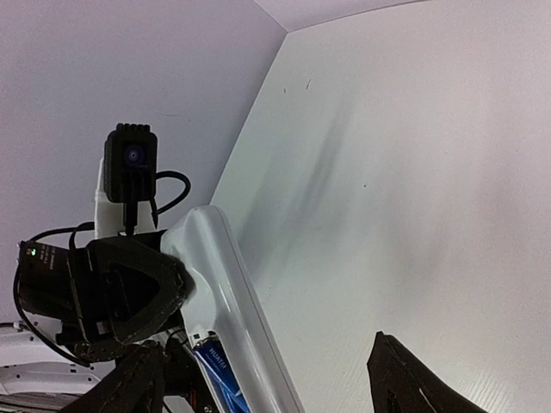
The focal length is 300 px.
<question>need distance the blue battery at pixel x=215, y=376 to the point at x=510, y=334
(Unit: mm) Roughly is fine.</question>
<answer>about 269 millimetres</answer>
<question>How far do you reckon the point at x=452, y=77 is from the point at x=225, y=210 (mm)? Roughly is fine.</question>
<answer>about 452 millimetres</answer>
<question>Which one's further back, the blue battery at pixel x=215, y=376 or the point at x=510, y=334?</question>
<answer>the point at x=510, y=334</answer>
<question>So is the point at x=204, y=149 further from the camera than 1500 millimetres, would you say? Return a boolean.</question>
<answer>false</answer>
